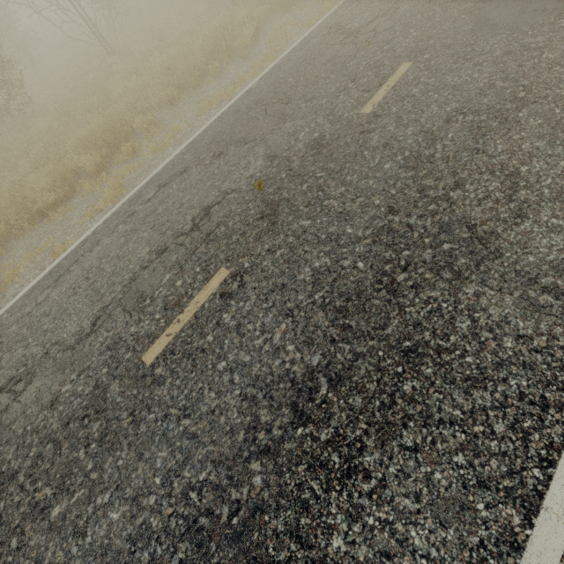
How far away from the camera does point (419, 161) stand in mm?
3748

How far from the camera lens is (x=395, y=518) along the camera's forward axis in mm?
2076

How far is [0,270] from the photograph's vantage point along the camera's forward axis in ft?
20.2

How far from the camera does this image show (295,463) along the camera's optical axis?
7.93 ft

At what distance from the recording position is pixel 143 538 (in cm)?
245

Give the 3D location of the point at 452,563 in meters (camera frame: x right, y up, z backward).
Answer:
(1.15, -1.89, -1.90)

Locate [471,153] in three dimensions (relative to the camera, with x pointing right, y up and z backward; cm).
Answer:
(240, 163, -358)

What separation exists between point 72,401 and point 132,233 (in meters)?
2.81

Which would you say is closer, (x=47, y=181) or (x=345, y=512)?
(x=345, y=512)

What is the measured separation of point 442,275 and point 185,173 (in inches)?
193

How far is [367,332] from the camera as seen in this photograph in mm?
2809

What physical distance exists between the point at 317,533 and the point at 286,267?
98.5 inches

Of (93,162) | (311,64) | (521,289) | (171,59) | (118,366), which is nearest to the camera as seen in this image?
(521,289)

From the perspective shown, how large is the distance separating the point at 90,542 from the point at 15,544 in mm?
894

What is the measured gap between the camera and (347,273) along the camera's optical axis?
3.20 metres

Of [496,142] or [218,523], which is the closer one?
[218,523]

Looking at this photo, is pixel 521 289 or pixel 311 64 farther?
pixel 311 64

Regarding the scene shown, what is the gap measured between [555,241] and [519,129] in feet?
5.78

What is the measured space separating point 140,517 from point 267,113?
21.3 ft

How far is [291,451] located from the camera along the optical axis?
8.11 ft

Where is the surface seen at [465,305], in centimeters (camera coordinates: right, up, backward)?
(175, -22, -269)

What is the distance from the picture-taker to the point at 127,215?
214 inches

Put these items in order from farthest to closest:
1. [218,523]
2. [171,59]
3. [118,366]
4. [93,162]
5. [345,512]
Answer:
[171,59] > [93,162] > [118,366] > [218,523] > [345,512]
